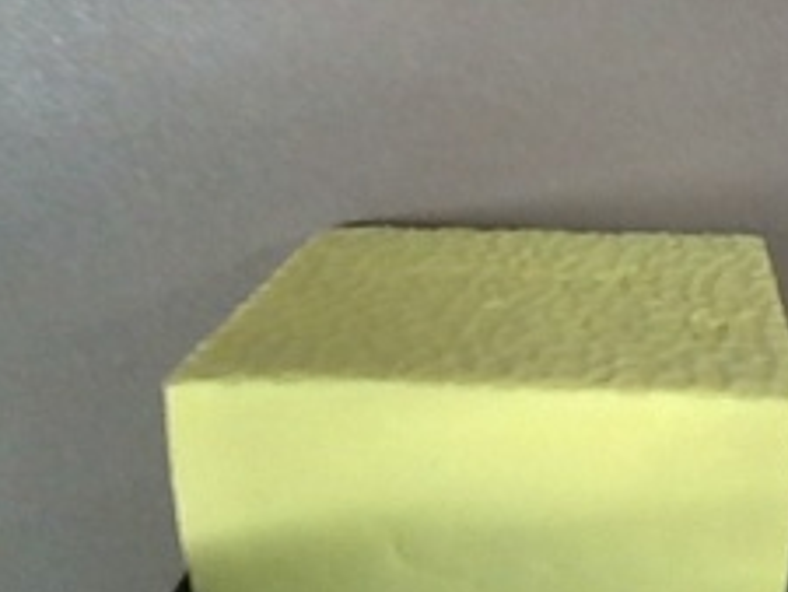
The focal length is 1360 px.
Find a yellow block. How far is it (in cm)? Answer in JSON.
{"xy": [485, 467], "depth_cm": 12.7}
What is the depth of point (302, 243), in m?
0.185
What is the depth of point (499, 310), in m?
0.149
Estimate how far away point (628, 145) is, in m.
0.181
